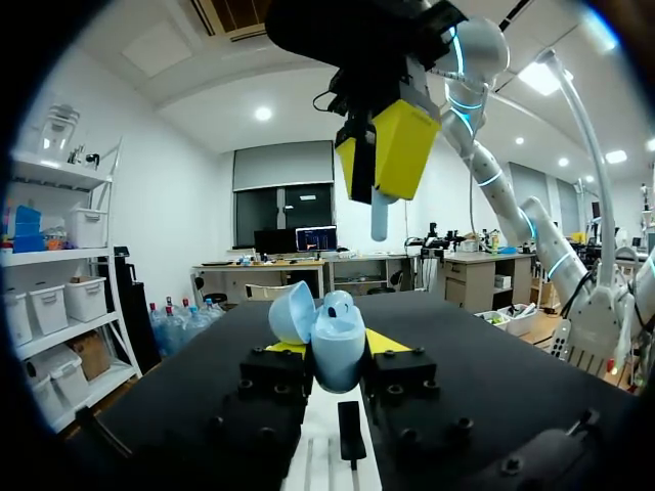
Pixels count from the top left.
By my estimate, the spot at pixel <165, 210> is 1.7 m from the camera.
By my estimate, the spot at pixel <310, 189> is 3.0 m from the camera.
By my estimate, the spot at pixel <188, 267> is 2.1 m from the camera.
By my estimate, the spot at pixel <329, 198> is 3.0 m from the camera.
By my estimate, the spot at pixel <340, 274> is 2.8 m from the camera.
